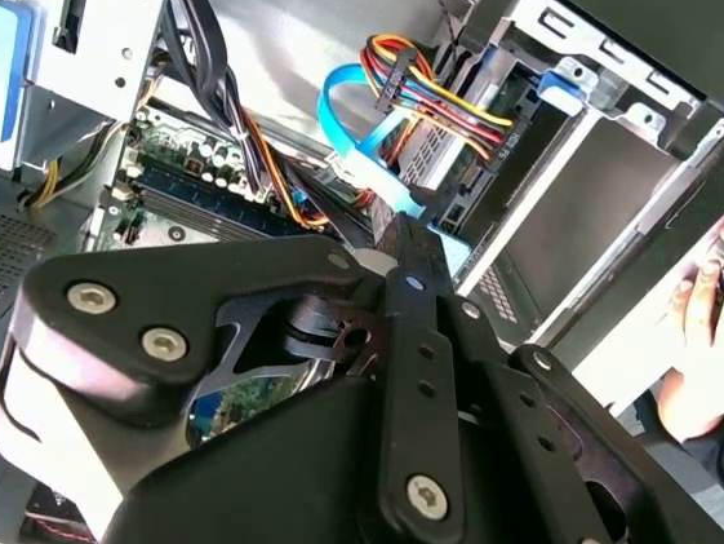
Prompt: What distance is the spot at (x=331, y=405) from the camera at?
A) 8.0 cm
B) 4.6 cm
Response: A) 8.0 cm

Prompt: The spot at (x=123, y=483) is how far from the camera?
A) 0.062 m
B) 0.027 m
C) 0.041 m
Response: A) 0.062 m

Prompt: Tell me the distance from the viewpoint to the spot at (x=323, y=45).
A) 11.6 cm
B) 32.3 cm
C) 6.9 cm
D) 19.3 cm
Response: B) 32.3 cm

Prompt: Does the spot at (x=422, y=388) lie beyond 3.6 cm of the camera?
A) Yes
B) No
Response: A) Yes

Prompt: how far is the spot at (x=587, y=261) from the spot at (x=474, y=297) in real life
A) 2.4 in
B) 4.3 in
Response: A) 2.4 in

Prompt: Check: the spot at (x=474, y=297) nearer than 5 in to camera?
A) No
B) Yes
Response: A) No

